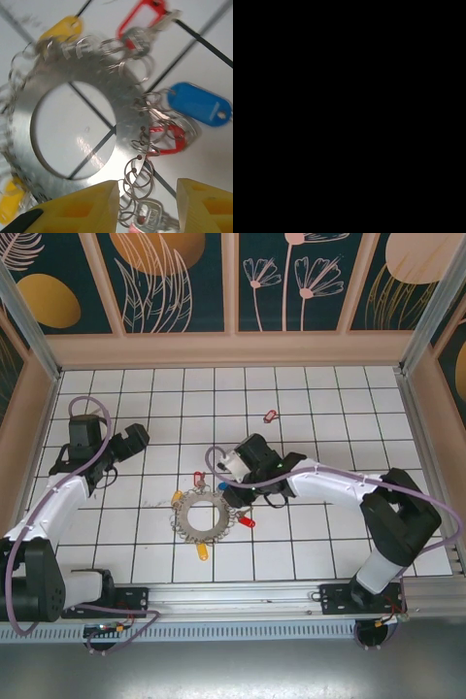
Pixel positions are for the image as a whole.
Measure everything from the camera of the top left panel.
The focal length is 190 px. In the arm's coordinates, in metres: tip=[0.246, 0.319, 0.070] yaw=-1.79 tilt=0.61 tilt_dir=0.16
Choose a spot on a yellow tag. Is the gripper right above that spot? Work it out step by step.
Yellow tag: at (61, 30)
Where the gripper would land: (166, 169)
Gap right in the image ≈ -0.094 m
Gap up in the image ≈ 0.128 m
Image right, in the arm's axes = (cos(yaw), sin(yaw)) = (cos(-1.79), sin(-1.79)) = (-0.217, -0.976)
Image up, in the arm's axes = (-sin(yaw), cos(yaw)) = (0.976, -0.217)
Move = gap right × image right + gap up × image up = -0.094 × (-0.217, -0.976) + 0.128 × (0.976, -0.217) = (0.145, 0.064) m
Goal = tip + move = (0.246, 0.319) + (0.145, 0.064) = (0.391, 0.383) m
Distance to move = √(0.145² + 0.064²) = 0.158 m
Lined up (within 0.02 m)? 0.158 ≥ 0.02, so no
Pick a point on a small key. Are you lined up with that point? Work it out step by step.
Small key: at (151, 215)
Where the gripper would land: (166, 169)
Gap right in the image ≈ -0.014 m
Gap up in the image ≈ -0.036 m
Image right, in the arm's axes = (cos(yaw), sin(yaw)) = (cos(-1.79), sin(-1.79)) = (-0.217, -0.976)
Image up, in the arm's axes = (-sin(yaw), cos(yaw)) = (0.976, -0.217)
Move = gap right × image right + gap up × image up = -0.014 × (-0.217, -0.976) + (-0.036) × (0.976, -0.217) = (-0.032, 0.021) m
Goal = tip + move = (0.246, 0.319) + (-0.032, 0.021) = (0.214, 0.340) m
Distance to move = √((-0.032)² + 0.021²) = 0.038 m
Lined up (within 0.02 m)? 0.038 ≥ 0.02, so no
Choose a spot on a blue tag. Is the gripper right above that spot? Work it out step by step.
Blue tag: at (199, 104)
Where the gripper would land: (166, 169)
Gap right in the image ≈ 0.027 m
Gap up in the image ≈ 0.049 m
Image right, in the arm's axes = (cos(yaw), sin(yaw)) = (cos(-1.79), sin(-1.79)) = (-0.217, -0.976)
Image up, in the arm's axes = (-sin(yaw), cos(yaw)) = (0.976, -0.217)
Move = gap right × image right + gap up × image up = 0.027 × (-0.217, -0.976) + 0.049 × (0.976, -0.217) = (0.042, -0.037) m
Goal = tip + move = (0.246, 0.319) + (0.042, -0.037) = (0.288, 0.282) m
Distance to move = √(0.042² + (-0.037)²) = 0.056 m
Lined up (within 0.02 m)? 0.056 ≥ 0.02, so no
